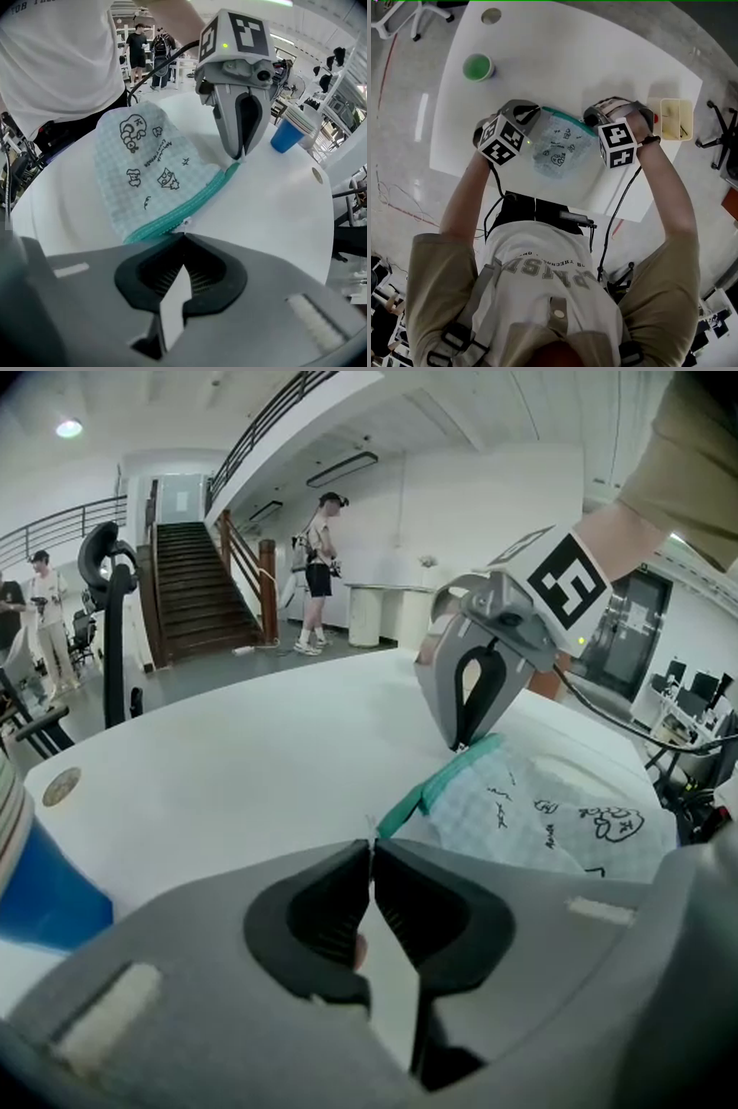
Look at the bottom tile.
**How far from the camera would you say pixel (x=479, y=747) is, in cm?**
18.2 centimeters

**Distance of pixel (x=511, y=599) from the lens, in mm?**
115 millimeters

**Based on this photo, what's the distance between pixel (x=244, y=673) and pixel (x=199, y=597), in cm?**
208.7 centimeters

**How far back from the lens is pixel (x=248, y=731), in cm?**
21.0 centimeters

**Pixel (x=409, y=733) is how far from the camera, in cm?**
23.4 centimeters

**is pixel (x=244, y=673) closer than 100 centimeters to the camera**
no

